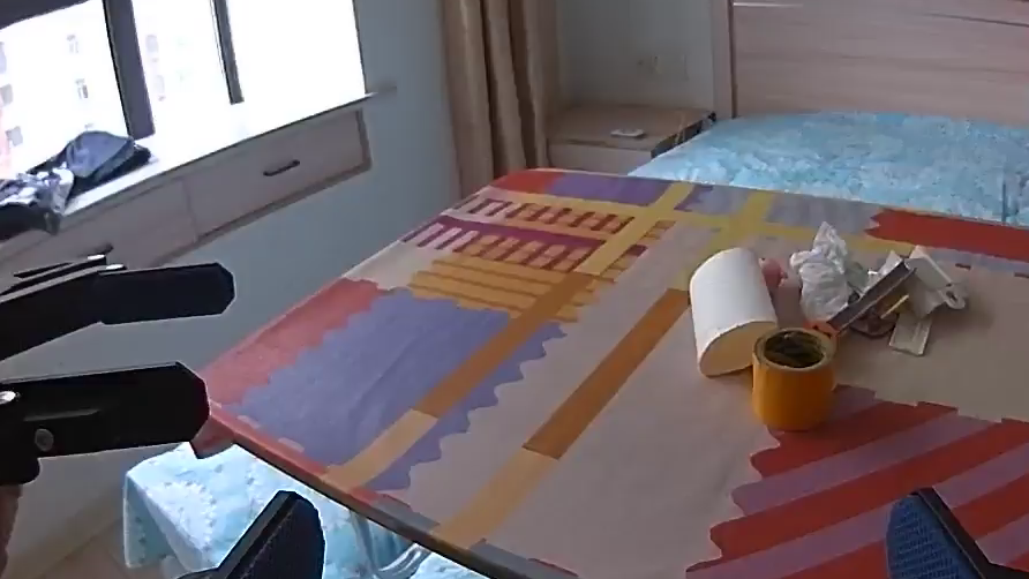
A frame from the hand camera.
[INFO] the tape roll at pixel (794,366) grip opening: 4.4 cm
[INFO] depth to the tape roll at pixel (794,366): 40.4 cm
